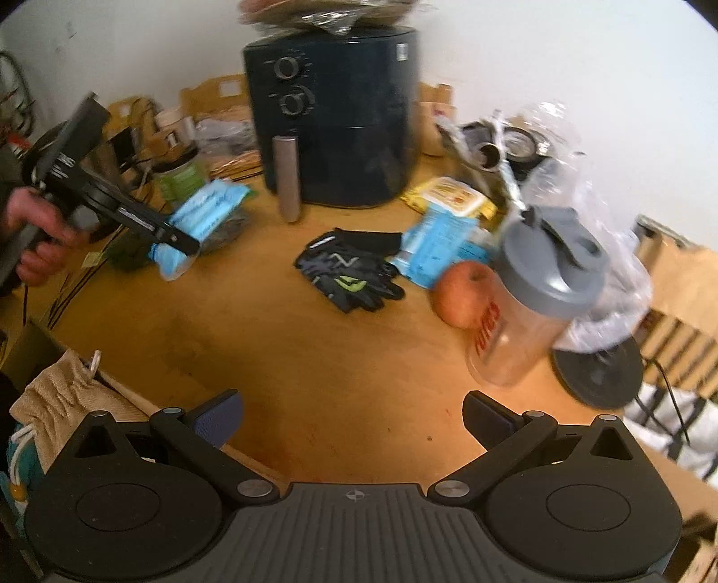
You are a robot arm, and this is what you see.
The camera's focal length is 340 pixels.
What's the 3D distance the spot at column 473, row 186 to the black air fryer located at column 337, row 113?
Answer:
23.0 centimeters
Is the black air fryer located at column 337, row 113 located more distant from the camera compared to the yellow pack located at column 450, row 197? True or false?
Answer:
false
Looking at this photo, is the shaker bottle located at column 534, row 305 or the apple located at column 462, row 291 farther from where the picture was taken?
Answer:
the apple
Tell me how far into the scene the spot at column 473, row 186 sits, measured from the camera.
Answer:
46.5 centimeters
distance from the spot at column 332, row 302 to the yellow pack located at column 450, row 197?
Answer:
23.5 centimeters
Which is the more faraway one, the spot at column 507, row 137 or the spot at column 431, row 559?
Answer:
the spot at column 507, row 137
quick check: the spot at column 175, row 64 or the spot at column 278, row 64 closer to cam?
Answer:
the spot at column 278, row 64
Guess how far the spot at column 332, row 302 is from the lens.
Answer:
39.9 centimeters
